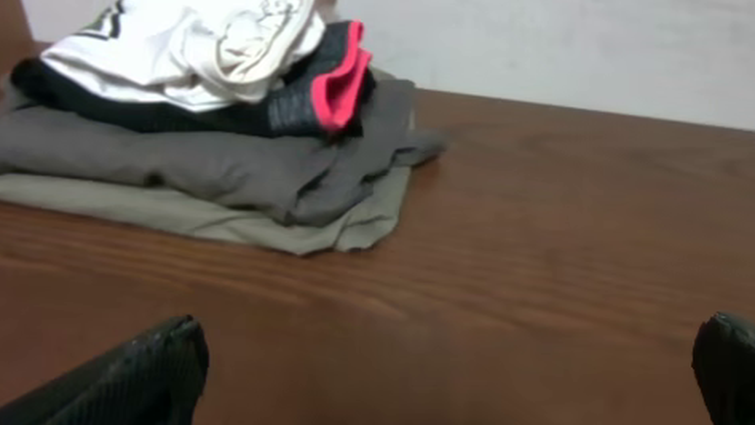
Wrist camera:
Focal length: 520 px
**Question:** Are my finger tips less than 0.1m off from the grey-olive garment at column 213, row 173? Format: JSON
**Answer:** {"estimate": false}

